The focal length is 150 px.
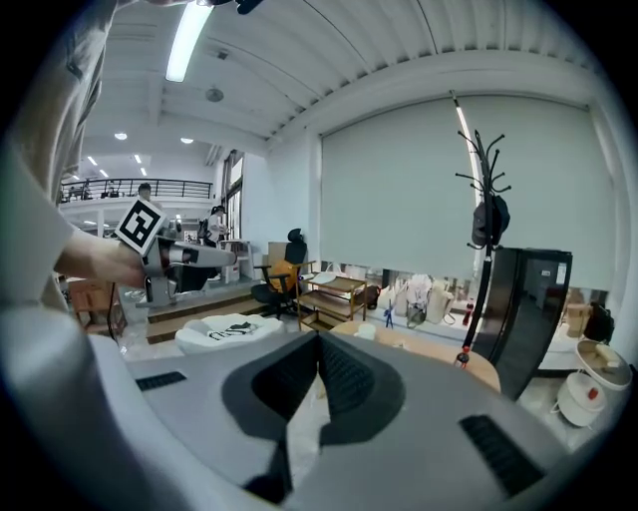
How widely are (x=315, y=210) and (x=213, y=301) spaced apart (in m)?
1.996

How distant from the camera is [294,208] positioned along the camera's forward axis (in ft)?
6.789

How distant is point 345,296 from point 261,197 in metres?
2.387

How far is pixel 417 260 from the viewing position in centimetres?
131.0

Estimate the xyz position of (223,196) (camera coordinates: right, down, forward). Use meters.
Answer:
(-4.180, -2.581, 5.566)

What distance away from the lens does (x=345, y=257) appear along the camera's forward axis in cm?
183.9

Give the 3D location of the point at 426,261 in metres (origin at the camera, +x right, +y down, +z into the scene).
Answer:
(0.981, 0.053, 1.253)

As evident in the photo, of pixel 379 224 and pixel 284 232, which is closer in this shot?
pixel 379 224

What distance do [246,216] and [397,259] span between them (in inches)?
124.94

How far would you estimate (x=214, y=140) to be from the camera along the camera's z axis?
1.749 meters

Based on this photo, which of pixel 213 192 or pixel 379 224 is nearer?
pixel 379 224

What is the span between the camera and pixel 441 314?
3.376ft

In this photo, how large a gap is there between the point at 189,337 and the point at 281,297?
986 millimetres

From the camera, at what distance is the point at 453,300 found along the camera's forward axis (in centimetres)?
102.1

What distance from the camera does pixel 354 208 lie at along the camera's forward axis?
66.88 inches

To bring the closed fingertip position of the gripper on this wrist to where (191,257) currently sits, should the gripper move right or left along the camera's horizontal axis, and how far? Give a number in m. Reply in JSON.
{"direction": "left", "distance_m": 0.182}

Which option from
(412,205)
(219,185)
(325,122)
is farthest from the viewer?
(219,185)

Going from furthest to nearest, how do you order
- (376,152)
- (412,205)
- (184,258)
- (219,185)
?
(219,185) > (376,152) > (412,205) > (184,258)

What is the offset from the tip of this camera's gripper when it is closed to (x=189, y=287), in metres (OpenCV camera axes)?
(-0.226, 0.003, 0.109)

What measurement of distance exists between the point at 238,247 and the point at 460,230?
314.8cm

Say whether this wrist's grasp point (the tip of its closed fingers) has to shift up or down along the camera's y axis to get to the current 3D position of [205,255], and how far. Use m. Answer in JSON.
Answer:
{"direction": "up", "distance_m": 0.054}

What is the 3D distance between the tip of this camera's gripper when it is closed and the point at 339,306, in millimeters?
1326

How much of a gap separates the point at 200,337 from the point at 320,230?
1.776 m

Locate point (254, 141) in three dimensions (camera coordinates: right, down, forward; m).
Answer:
(-1.202, -2.075, 2.205)

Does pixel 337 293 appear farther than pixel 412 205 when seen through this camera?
Yes

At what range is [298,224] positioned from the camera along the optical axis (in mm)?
2034

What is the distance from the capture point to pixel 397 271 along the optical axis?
1.591 meters
